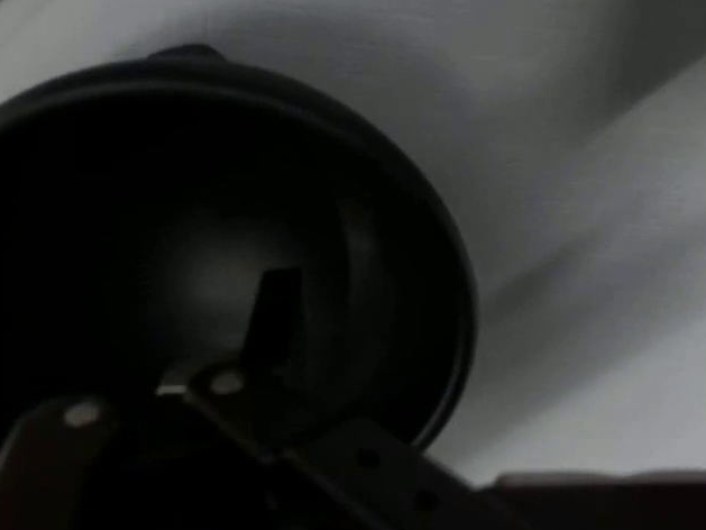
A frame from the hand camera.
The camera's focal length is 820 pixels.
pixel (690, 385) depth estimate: 27.2 centimetres
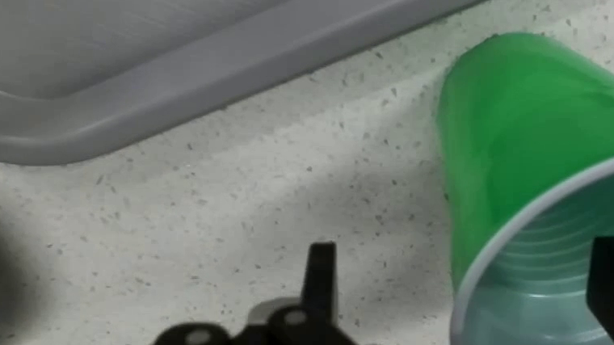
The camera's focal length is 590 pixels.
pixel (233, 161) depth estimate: 24.8 centimetres
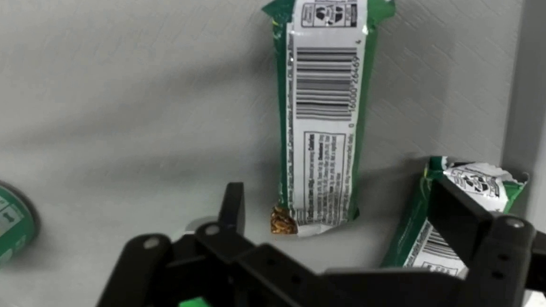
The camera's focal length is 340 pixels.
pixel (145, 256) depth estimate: 9.9 centimetres
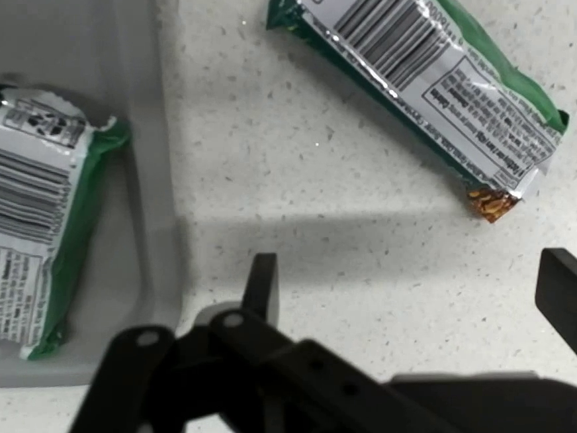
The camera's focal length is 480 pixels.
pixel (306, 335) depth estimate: 25.1 centimetres
